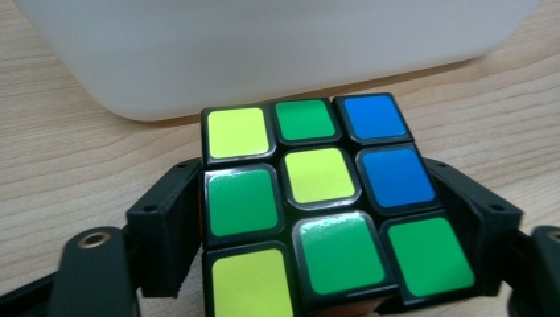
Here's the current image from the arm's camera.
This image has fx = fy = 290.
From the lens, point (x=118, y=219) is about 0.121 m away.
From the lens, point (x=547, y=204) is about 0.128 m away.
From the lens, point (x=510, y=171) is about 0.137 m away.
